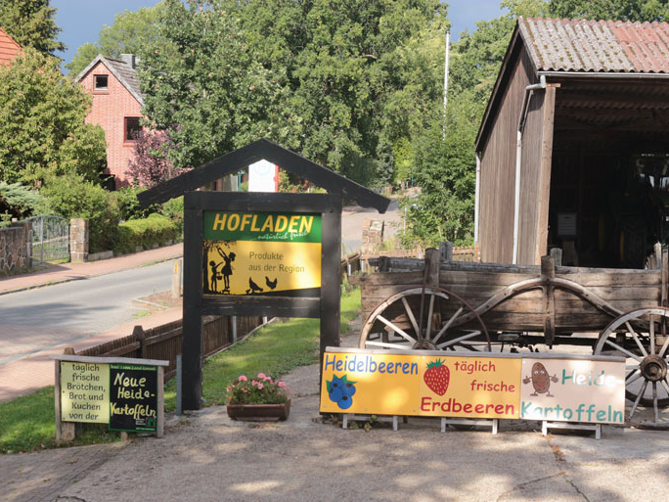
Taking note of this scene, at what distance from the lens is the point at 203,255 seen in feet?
33.8

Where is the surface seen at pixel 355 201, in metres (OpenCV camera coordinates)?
(0.26, -0.62, 9.83)

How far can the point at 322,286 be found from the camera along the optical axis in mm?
10020

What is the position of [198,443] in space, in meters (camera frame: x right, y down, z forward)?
(-1.54, 2.18, 8.96)

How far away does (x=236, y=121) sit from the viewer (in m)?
39.0

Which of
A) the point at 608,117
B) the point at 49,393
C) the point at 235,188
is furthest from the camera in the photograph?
the point at 235,188

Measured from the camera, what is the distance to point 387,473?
7812mm

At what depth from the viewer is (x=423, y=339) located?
9842 millimetres

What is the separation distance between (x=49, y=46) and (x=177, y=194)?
55.0 m

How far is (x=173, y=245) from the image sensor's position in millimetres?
40649

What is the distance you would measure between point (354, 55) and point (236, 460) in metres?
52.6

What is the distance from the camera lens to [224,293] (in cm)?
1028

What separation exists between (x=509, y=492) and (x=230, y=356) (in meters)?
8.26

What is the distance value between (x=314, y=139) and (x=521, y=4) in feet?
71.0

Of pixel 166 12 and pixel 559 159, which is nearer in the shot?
pixel 559 159

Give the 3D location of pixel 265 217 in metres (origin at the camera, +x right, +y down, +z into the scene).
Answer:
(-0.88, -0.43, 10.16)

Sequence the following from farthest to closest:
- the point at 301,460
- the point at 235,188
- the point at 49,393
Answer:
the point at 235,188 > the point at 49,393 > the point at 301,460

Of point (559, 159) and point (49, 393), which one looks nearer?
point (49, 393)

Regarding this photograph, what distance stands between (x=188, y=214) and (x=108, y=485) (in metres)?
3.78

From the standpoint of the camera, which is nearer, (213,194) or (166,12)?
(213,194)

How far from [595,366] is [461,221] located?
23.1 m

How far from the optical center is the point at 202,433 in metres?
9.36

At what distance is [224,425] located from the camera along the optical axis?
968 centimetres
